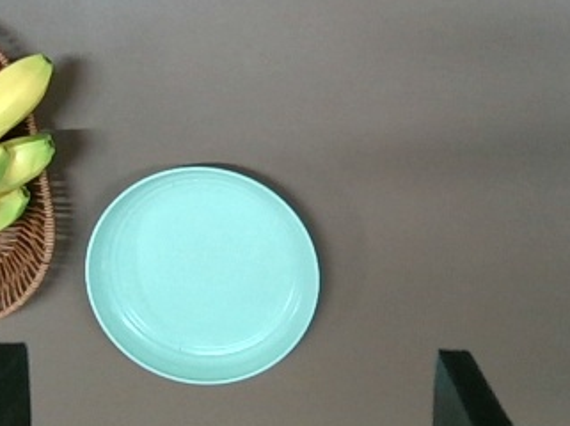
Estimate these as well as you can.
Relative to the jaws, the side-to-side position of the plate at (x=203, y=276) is 5.5 cm left.
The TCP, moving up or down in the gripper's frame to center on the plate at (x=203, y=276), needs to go 10.5 cm down.
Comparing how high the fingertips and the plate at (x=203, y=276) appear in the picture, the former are lower.
